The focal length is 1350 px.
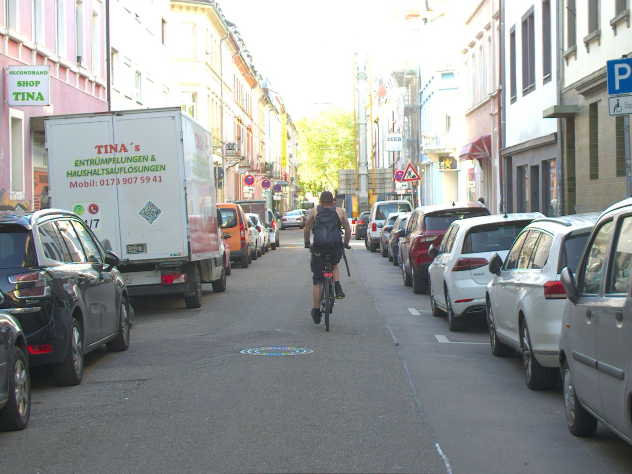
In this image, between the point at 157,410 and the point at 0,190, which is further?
the point at 0,190

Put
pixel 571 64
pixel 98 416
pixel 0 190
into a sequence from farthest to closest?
1. pixel 571 64
2. pixel 0 190
3. pixel 98 416

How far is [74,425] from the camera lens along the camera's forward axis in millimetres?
9707

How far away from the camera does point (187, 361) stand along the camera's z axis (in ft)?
45.5

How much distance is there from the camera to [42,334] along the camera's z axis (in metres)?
11.8

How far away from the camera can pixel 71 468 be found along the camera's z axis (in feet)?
26.7

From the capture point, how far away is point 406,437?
902cm

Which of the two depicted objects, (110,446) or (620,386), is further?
(110,446)

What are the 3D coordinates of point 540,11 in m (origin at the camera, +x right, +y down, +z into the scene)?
(6.08, -6.08, 36.66)

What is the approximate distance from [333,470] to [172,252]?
1342 centimetres

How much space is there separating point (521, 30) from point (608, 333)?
34.0 meters

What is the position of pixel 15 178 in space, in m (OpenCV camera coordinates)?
(-5.91, -1.14, 26.68)

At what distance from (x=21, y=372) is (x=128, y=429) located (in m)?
0.88

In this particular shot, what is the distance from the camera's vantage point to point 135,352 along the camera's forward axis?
14781mm

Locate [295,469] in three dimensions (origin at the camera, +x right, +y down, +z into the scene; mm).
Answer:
(-122, 1352, 7916)

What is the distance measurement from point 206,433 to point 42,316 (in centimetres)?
326

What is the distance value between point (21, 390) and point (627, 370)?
439cm

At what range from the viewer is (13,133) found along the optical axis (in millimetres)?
26543

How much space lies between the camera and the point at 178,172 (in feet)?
69.2

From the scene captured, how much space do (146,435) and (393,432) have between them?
168 centimetres

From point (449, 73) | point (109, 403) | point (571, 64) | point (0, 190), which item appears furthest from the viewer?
point (449, 73)

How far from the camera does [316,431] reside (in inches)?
360

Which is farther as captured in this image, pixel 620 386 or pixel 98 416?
pixel 98 416
